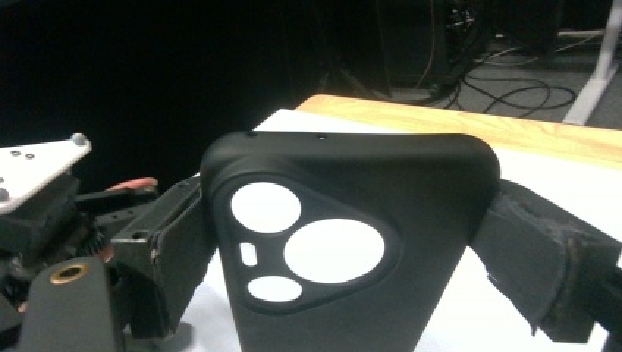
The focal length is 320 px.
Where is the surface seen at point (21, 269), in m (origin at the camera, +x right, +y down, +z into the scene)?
(-0.157, 0.051, 0.172)

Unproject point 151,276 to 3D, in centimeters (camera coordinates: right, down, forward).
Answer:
(-3.3, 2.1, 6.7)

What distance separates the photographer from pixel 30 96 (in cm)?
67.4

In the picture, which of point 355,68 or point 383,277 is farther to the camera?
point 355,68

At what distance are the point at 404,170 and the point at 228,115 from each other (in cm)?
120.4

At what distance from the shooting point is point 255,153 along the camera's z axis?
7.7 centimetres

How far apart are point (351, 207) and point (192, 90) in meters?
1.086

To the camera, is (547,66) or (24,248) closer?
(24,248)

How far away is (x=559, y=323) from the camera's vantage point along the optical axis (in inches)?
2.62

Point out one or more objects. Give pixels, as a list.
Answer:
- case (345, 242)

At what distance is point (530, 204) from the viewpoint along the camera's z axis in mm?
75

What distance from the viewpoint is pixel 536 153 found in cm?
38.4

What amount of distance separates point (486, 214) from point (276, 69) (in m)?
1.451

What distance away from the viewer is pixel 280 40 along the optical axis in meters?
1.429

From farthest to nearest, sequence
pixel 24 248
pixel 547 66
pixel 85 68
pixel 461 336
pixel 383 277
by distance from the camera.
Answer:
pixel 547 66
pixel 85 68
pixel 461 336
pixel 24 248
pixel 383 277

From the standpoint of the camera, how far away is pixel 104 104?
2.645 feet

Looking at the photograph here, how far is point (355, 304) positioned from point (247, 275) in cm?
3.5

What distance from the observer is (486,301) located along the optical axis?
25.6 centimetres
